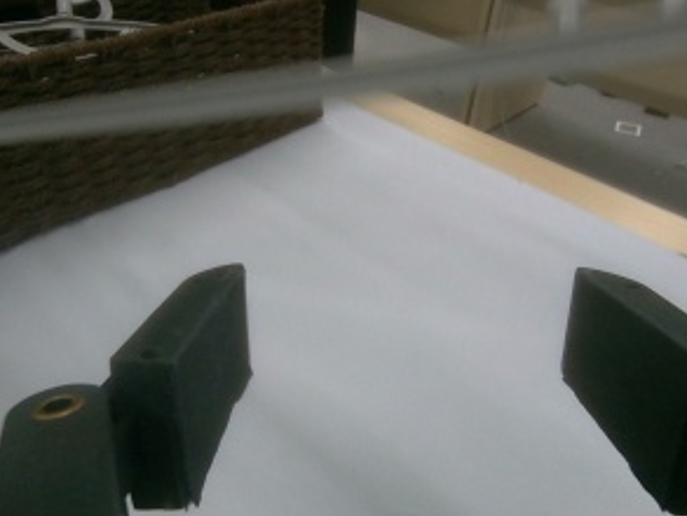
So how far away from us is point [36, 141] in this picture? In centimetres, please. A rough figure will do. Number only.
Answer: 34
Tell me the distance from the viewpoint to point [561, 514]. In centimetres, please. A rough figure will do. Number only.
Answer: 23
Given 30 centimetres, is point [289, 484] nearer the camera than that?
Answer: yes
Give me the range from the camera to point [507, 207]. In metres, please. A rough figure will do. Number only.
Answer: 0.41
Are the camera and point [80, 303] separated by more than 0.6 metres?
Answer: no
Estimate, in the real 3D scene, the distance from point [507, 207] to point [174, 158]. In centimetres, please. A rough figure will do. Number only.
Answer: 27
